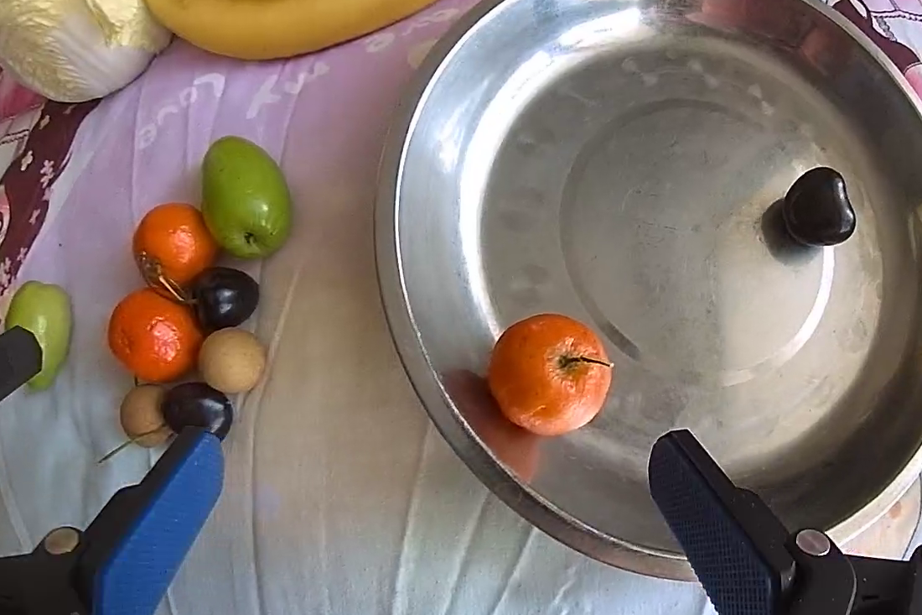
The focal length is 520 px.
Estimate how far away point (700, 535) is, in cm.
7.8
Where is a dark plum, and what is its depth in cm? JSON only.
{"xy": [815, 204], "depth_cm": 14.8}
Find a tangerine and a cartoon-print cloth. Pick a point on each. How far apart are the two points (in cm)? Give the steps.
Tangerine: at (548, 372), depth ~ 14.4 cm
Cartoon-print cloth: at (380, 612), depth ~ 15.5 cm
Offset across the image ~ 10.5 cm
Depth offset = 15.5 - 14.4 = 1.1 cm
Straight-line distance = sqrt(offset across the image**2 + depth offset**2) = sqrt(10.5**2 + 1.1**2) = 10.6 cm
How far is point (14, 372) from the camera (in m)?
0.131
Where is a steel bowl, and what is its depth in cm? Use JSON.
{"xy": [675, 91], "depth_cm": 19.1}
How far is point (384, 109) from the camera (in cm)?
21.3
